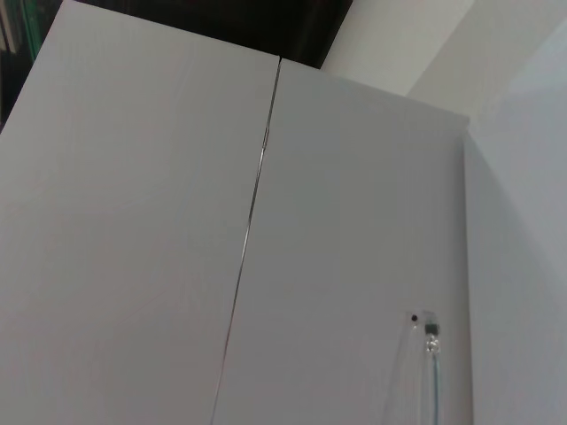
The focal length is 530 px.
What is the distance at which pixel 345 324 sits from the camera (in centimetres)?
81.3

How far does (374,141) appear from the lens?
938mm

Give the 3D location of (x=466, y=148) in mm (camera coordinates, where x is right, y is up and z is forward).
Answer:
(322, 120, 983)

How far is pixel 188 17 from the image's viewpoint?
304.1cm

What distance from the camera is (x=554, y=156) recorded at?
2.389 feet

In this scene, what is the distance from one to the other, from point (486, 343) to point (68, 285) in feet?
1.988

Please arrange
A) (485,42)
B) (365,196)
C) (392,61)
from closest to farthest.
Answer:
1. (365,196)
2. (485,42)
3. (392,61)

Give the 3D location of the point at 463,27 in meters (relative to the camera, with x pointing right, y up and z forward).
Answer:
(0.401, 0.430, 1.248)

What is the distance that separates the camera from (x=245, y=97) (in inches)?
35.18

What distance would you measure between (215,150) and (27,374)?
0.407 m

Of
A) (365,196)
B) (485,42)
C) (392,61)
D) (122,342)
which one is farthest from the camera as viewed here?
(392,61)

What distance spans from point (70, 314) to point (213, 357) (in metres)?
0.200

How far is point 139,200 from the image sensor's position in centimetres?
79.4

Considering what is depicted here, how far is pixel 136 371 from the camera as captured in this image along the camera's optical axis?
71.7cm

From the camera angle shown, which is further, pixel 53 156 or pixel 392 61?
pixel 392 61

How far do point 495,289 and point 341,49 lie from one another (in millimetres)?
1934

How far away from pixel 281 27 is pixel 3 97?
240.6cm

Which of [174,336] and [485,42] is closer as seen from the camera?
[174,336]

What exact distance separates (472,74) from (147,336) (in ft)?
2.828

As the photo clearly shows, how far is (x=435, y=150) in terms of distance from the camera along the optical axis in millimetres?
970

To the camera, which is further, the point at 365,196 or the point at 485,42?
the point at 485,42

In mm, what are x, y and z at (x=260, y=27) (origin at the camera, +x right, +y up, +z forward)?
(-161, 1016, 2936)

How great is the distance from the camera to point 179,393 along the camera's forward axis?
719 mm
